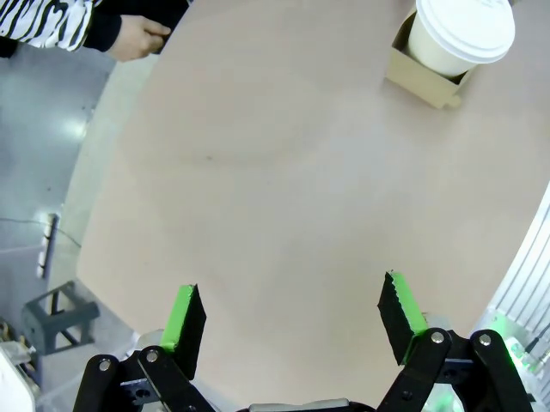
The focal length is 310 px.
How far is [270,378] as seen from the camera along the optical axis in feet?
1.375

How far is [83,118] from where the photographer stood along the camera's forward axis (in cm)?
158.8

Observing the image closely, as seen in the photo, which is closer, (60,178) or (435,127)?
(435,127)

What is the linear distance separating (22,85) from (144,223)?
2557 mm

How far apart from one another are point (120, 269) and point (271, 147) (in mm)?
326

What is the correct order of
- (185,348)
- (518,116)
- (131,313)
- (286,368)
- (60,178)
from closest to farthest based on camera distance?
(185,348)
(518,116)
(286,368)
(131,313)
(60,178)

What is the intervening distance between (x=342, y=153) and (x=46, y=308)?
2308 mm

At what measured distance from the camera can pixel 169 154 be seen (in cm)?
44.6

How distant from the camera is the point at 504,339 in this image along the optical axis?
0.428m

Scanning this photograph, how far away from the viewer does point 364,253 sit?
379 mm

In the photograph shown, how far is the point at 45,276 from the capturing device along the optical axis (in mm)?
1826

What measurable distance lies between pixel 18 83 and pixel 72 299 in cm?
189.0

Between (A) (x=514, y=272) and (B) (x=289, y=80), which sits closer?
(B) (x=289, y=80)

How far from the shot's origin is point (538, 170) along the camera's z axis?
31.0 centimetres

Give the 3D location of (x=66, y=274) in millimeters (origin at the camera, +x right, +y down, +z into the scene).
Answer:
(-1402, 429, 1746)

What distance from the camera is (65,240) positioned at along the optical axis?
67.63 inches

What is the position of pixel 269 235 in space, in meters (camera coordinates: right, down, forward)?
(-0.007, 0.033, 0.411)

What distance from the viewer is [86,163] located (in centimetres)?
160.2

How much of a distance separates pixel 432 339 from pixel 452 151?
0.330 metres

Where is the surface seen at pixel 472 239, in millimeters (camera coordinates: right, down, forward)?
(252, 37, 341)

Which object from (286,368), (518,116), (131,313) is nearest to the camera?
(518,116)

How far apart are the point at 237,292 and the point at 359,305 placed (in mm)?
168

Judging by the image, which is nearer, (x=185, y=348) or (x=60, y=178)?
(x=185, y=348)
